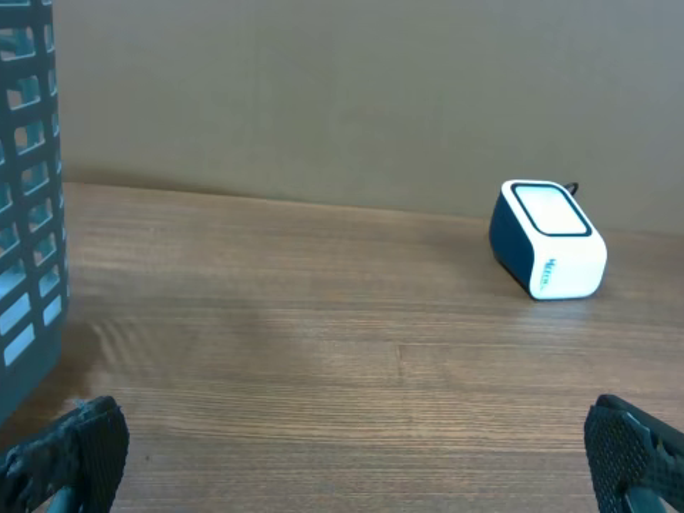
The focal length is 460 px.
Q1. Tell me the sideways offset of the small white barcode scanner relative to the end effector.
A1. 7 in to the right

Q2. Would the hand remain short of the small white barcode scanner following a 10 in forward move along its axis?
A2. yes

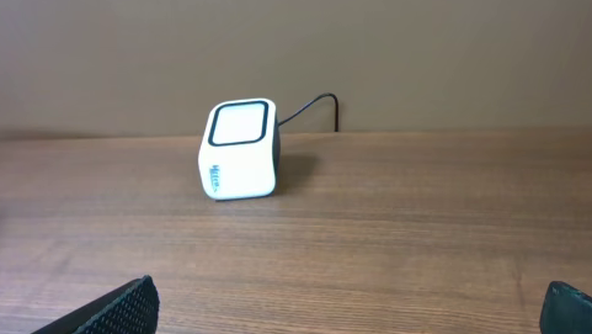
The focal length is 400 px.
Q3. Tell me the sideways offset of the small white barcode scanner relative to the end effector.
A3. 5 in to the left

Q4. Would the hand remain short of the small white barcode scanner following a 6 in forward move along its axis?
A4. yes

